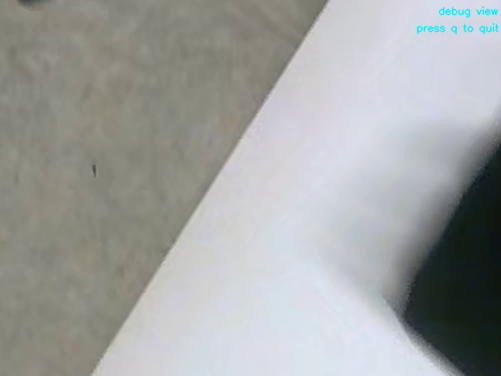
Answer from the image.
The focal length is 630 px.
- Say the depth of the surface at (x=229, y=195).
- approximately 53.3 centimetres
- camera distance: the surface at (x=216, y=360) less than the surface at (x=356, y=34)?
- yes
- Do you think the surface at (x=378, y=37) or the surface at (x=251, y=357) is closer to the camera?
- the surface at (x=251, y=357)
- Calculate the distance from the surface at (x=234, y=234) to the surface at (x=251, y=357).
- approximately 13.7 centimetres
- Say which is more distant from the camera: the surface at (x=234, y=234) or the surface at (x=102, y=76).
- the surface at (x=102, y=76)
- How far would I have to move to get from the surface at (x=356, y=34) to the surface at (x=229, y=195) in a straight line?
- approximately 16.9 centimetres
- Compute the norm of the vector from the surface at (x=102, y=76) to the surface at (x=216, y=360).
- approximately 28.5 centimetres
